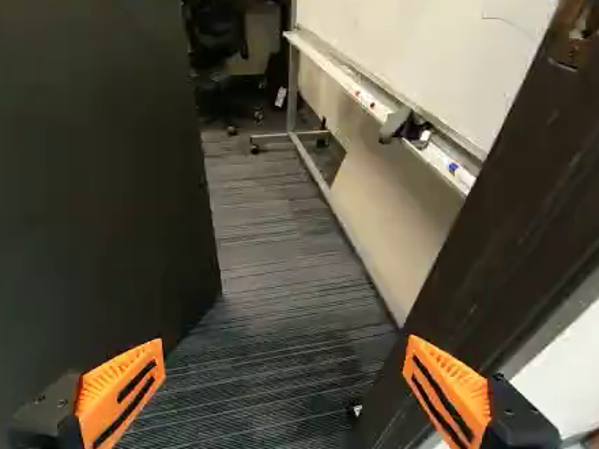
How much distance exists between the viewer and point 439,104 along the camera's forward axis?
0.87 m

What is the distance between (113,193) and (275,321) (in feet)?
2.39

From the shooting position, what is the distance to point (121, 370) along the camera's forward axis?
128mm

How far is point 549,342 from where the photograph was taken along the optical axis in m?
0.31

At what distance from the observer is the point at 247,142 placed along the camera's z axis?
7.726 ft

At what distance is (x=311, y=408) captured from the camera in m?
0.94

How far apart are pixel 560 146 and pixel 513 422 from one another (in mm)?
227

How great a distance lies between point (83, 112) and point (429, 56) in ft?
2.61

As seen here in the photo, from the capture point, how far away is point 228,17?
2.30 metres

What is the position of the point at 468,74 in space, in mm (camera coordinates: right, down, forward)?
(360, -316, 772)

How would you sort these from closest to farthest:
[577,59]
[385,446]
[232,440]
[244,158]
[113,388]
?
[113,388]
[577,59]
[385,446]
[232,440]
[244,158]

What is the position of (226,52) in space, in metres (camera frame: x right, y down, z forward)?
(-0.519, -1.191, 2.429)

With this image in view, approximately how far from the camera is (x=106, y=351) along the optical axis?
30.04 inches

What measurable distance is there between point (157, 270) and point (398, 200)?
2.939ft

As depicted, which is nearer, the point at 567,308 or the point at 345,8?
the point at 567,308

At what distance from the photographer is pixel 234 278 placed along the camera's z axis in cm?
134.3

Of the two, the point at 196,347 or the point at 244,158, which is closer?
the point at 196,347

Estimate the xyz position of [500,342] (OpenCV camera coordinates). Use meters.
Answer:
(0.198, 0.117, 0.322)

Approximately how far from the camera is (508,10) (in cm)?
67.1

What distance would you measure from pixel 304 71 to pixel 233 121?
66.6 cm

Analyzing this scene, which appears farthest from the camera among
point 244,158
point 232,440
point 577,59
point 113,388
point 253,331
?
point 244,158

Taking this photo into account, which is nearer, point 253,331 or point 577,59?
point 577,59

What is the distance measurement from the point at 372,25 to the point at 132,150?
876 millimetres
